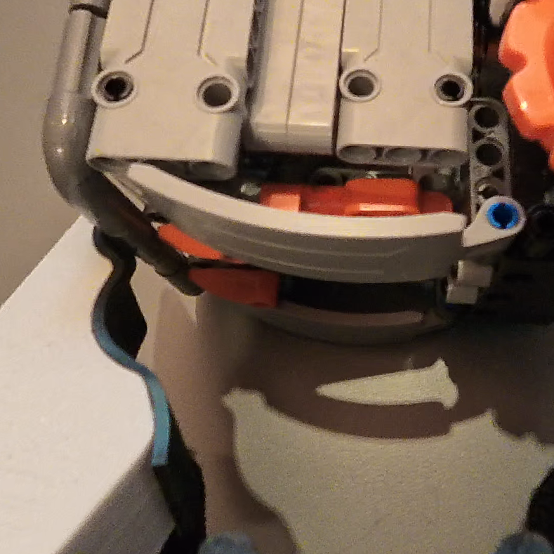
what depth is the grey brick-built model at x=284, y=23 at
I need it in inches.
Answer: 3.9
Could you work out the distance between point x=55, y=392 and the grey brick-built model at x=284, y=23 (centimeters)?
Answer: 7.0
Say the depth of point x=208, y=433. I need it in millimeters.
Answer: 167
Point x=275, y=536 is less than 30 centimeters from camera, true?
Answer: yes
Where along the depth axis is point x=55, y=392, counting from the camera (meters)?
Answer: 0.085
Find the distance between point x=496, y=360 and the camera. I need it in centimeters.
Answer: 15.5
